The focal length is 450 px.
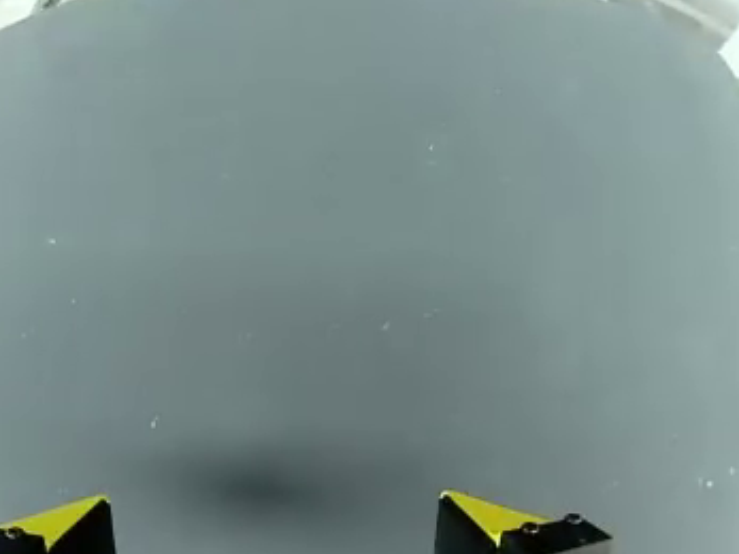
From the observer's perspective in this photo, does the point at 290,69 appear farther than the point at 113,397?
Yes

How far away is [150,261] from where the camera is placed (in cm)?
18.4

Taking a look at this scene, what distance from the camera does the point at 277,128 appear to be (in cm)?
20.3

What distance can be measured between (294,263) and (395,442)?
84 millimetres

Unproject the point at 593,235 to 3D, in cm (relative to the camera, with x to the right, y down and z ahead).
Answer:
(10.9, -2.2, 19.8)

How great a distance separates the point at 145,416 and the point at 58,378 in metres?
0.051

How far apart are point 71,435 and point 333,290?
0.449 feet

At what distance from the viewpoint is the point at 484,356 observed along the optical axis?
0.594ft

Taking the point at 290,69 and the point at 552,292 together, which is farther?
the point at 290,69

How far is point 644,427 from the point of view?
0.177 meters

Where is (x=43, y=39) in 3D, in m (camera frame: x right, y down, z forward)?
(-0.212, -0.179, 0.222)

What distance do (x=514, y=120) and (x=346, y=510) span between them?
0.643 ft

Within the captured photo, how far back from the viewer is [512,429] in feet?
0.571

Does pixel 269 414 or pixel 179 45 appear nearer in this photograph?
pixel 269 414

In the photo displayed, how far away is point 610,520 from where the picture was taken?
16.6cm

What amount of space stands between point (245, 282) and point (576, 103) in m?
0.198

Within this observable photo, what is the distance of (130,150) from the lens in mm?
198

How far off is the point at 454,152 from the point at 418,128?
20mm

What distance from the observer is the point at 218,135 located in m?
0.201

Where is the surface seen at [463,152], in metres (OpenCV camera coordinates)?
(0.045, -0.058, 0.204)

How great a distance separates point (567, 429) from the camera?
0.575 ft
